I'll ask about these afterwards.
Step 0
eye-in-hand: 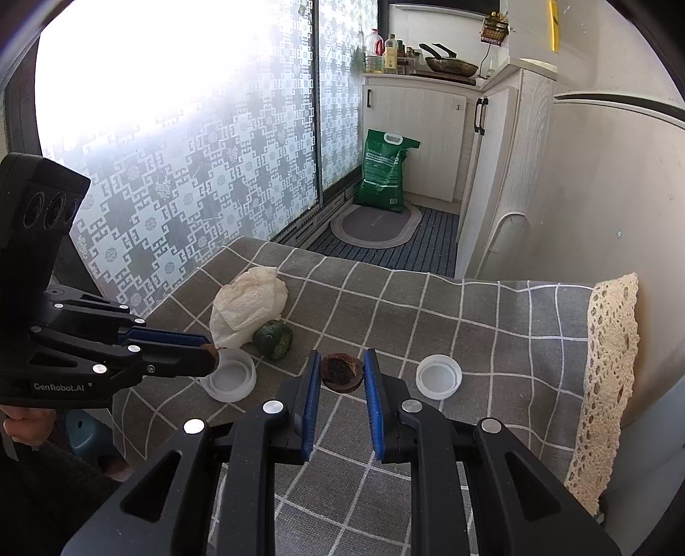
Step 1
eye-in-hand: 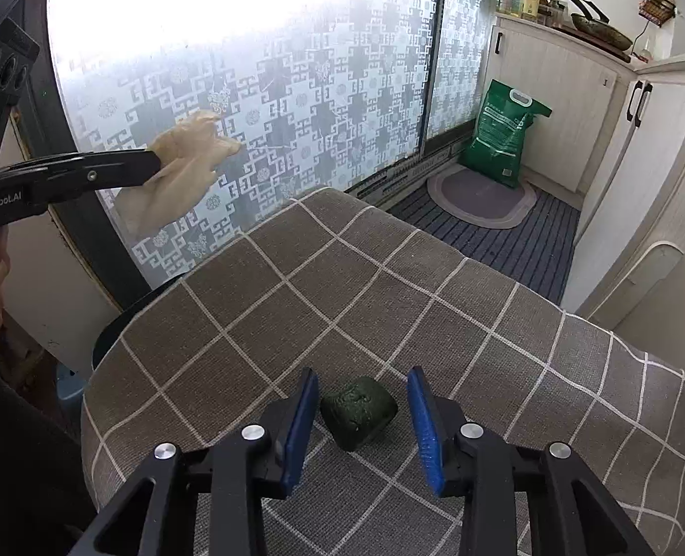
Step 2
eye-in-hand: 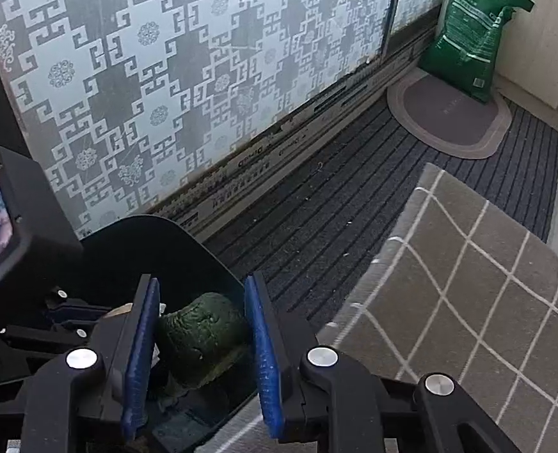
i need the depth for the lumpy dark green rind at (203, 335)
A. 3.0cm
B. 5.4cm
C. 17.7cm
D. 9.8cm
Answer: D
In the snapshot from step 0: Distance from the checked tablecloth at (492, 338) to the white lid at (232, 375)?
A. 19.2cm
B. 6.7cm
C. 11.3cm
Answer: A
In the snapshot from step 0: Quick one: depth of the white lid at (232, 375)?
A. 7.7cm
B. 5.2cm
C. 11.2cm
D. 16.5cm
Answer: D
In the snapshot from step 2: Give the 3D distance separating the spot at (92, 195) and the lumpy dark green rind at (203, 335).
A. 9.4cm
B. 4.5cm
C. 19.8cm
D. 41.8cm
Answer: D
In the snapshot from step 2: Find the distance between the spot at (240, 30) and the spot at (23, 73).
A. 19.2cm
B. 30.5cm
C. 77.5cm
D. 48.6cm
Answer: B
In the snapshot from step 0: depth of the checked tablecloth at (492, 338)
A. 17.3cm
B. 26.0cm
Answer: A
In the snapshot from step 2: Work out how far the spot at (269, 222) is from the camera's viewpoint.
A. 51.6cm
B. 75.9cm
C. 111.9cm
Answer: B
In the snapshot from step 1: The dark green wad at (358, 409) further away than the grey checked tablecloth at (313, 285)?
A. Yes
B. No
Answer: B
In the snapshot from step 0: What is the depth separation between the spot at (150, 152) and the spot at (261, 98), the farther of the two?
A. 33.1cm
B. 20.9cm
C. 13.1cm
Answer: B
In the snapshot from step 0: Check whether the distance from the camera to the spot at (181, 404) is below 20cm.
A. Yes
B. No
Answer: A
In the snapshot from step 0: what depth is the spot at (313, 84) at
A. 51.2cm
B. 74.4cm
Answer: B
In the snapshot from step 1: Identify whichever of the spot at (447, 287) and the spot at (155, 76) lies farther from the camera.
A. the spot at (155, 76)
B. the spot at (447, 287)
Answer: A
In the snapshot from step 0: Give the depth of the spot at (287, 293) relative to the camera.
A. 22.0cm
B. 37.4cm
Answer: A
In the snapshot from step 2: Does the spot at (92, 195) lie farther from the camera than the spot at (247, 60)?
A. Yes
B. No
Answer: B
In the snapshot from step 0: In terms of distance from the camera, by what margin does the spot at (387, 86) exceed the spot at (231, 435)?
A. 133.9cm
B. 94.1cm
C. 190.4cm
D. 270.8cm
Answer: B
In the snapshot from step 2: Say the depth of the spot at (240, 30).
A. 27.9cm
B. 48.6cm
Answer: B
